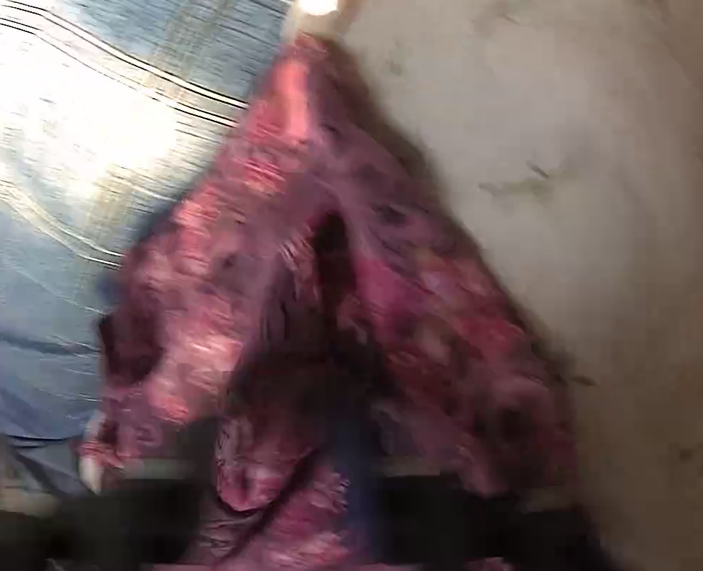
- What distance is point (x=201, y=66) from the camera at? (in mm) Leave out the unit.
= 213
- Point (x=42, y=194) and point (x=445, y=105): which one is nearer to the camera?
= point (x=445, y=105)
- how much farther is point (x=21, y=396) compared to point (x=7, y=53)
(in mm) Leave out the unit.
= 278
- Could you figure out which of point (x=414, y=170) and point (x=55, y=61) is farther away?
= point (x=55, y=61)
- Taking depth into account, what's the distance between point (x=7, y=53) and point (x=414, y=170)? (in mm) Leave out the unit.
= 263
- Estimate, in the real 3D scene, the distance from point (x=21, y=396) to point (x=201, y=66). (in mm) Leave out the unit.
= 524
